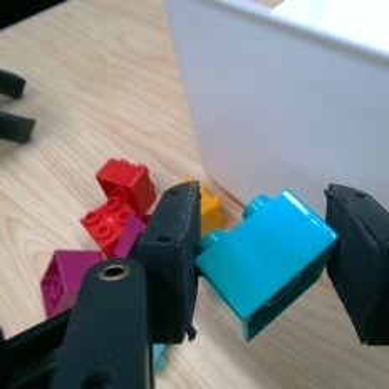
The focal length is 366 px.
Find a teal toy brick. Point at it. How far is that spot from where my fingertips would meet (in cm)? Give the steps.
Where the fingertips would meet: pixel (262, 222), depth: about 11.2 cm
Teal toy brick: pixel (265, 255), depth: about 8.9 cm
Ahead = object depth - fingertip depth = 8.9 - 11.2 = -2.3 cm
Right of the fingertips: about -0.1 cm
Down from the fingertips: about 0.7 cm
Total distance = sqrt(ahead^2 + right^2 + down^2) = sqrt((-2.3)^2 + (-0.1)^2 + 0.7^2) = 2.4 cm
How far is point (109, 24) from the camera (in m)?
0.47
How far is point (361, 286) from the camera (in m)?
0.08
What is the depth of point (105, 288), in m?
0.07
